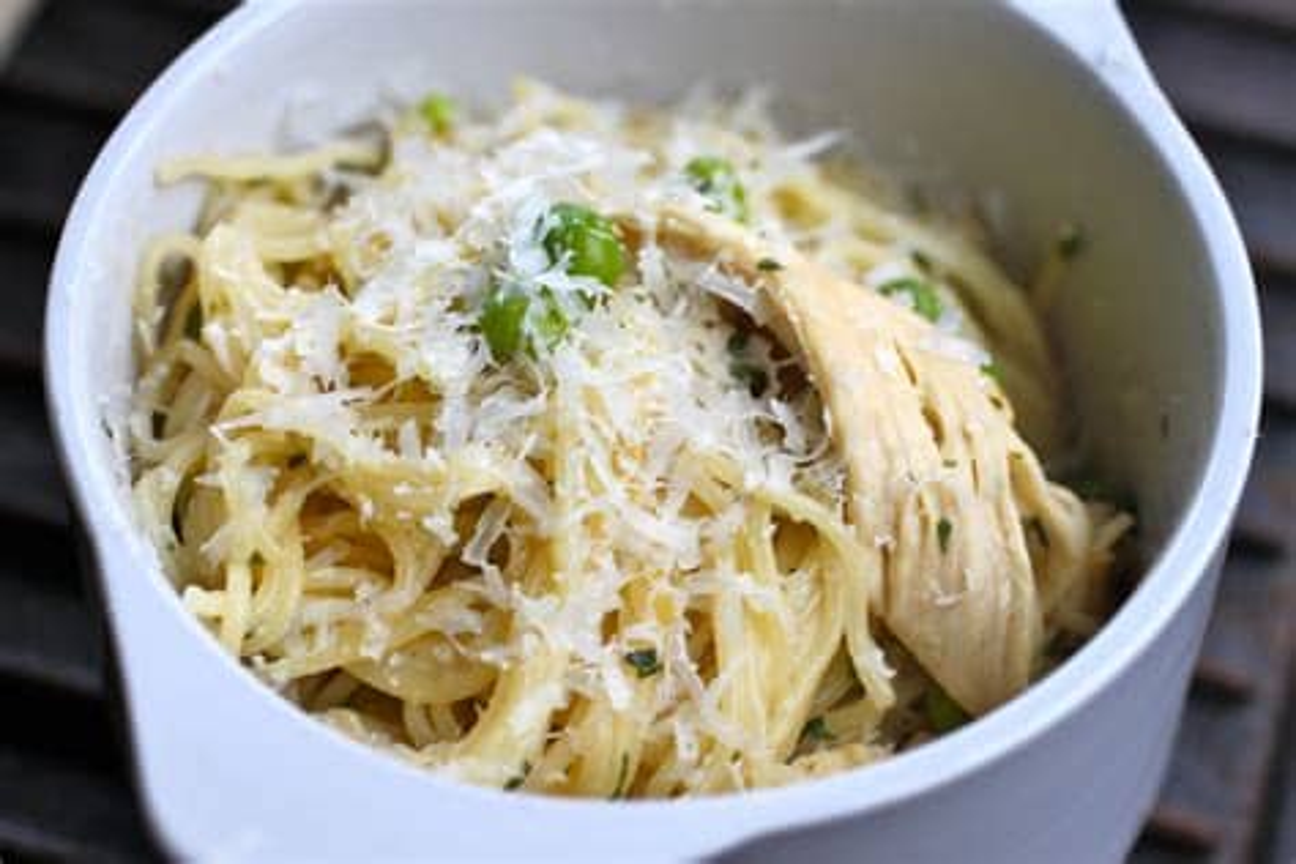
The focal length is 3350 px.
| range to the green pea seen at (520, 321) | 33.3 cm |
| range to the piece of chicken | 33.6 cm |
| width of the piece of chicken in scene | 1.8 cm |
